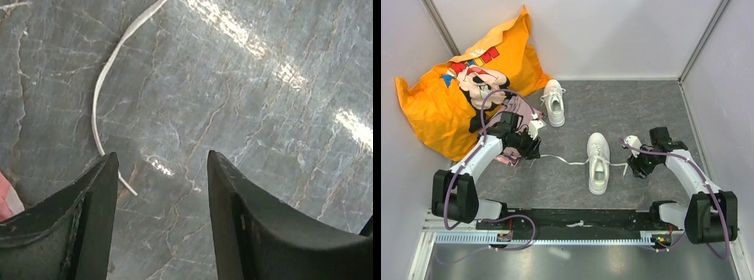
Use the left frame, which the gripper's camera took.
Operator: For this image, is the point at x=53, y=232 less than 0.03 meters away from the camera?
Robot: No.
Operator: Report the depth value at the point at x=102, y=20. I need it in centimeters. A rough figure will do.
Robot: 20
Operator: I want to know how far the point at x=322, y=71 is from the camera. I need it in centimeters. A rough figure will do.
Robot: 25
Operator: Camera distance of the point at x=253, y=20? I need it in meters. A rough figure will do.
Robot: 0.23
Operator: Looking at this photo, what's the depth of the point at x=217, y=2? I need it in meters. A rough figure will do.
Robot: 0.22
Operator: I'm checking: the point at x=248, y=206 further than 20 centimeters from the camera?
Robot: No.
